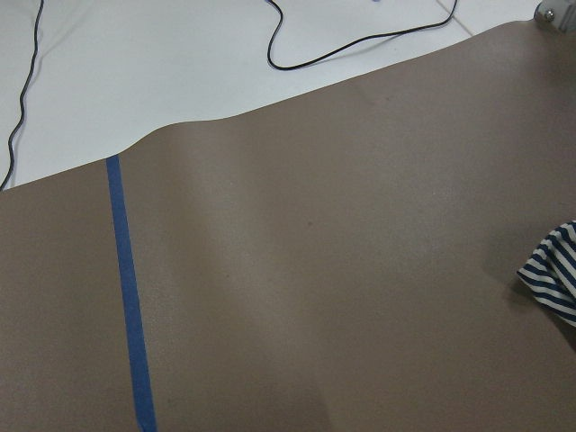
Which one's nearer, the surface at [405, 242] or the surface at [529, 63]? the surface at [405, 242]
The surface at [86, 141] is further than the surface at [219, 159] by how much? 17.9 cm
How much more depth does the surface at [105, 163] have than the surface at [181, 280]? 6.0 cm
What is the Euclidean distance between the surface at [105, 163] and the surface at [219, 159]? 9.0 cm
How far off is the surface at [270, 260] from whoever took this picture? 26.3 cm
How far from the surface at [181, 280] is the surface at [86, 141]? 31.2 cm
